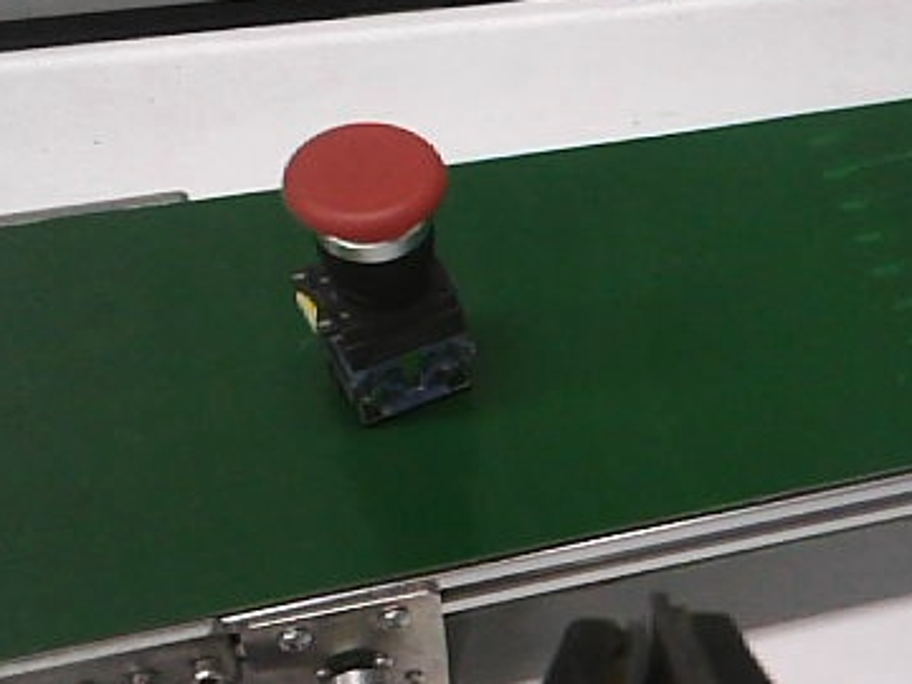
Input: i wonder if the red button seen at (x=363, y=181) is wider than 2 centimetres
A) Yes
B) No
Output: A
